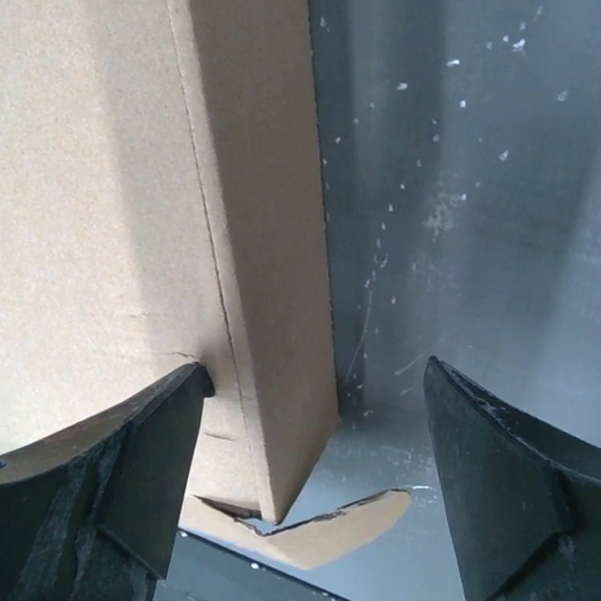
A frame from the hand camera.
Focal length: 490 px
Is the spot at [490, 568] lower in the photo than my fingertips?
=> yep
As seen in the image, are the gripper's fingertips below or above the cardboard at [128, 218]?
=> below
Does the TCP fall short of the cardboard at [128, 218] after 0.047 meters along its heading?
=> nope
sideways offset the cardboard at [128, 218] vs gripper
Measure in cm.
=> 4.8 centimeters left
